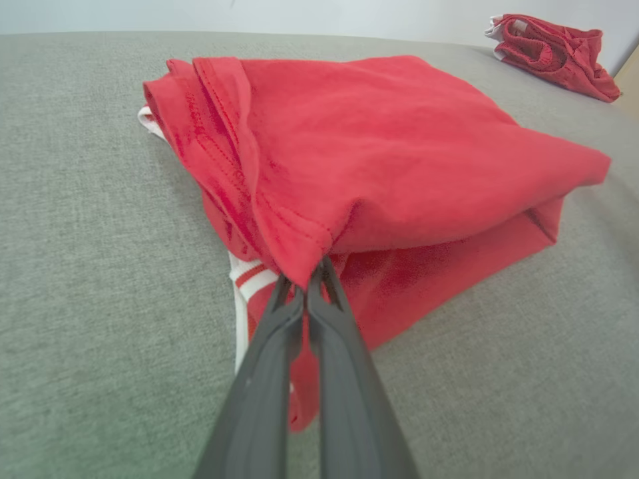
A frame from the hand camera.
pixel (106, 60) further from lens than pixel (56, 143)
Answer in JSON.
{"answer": true}
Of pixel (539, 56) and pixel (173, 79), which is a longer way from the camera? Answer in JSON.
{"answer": "pixel (539, 56)"}
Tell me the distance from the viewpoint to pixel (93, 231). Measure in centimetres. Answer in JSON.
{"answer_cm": 12.8}
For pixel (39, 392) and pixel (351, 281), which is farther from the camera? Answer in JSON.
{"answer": "pixel (351, 281)"}
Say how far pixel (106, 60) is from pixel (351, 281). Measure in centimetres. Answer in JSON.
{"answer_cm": 24.1}
